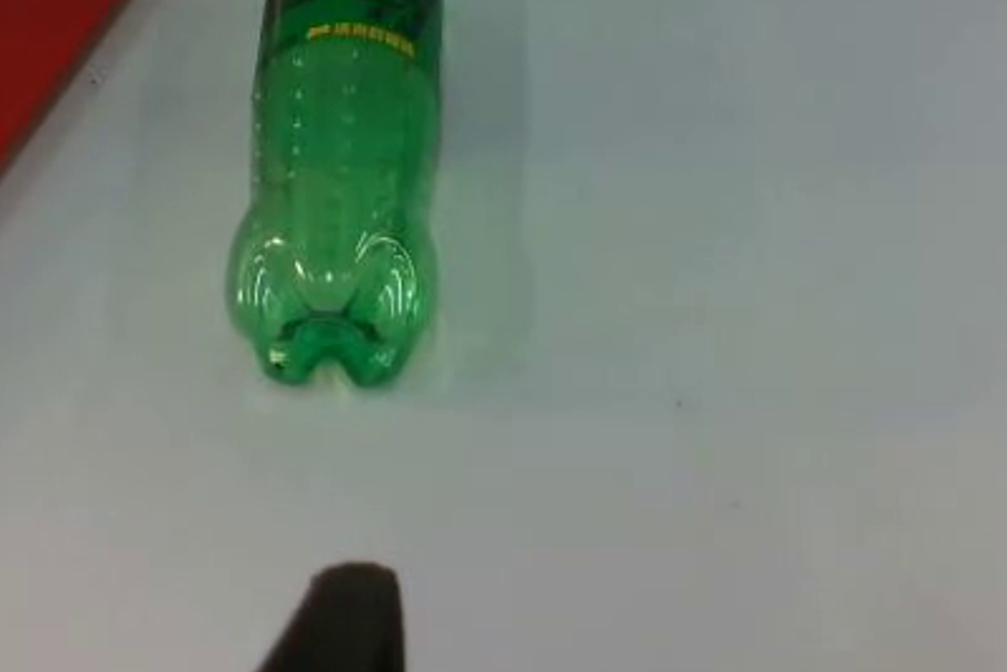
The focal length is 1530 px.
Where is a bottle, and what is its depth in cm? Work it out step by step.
Position in the image: (334, 269)
Endpoints: (254, 97), (438, 101)
Size in the image = √((438 − 254)² + (101 − 97)²) = 184 px
Real size ≈ 5.8 cm
Depth = focal length × real size / size in the image = 1530 × 5.8 / 184 = 48.2 cm
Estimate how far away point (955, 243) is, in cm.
49.8
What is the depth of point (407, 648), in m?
0.414
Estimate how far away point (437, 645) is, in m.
0.414
